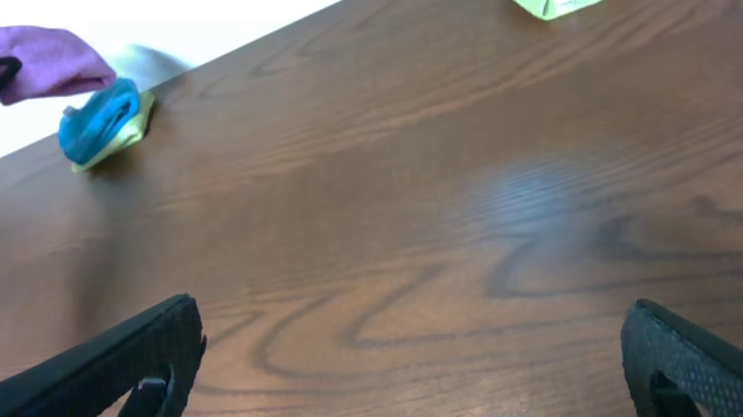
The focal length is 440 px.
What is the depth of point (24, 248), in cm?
69.9
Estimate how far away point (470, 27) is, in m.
0.56
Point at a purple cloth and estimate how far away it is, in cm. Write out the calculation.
Position in the image: (66, 69)
Edge pixels: (42, 28), (53, 96)
Size in pixels = √((53 − 42)² + (96 − 28)²) = 69 px
Actual size ≈ 10.0 cm
Depth = focal length × actual size ÷ size in pixels = 440 × 10.0 ÷ 69 = 63.8 cm
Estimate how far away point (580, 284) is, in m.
0.33
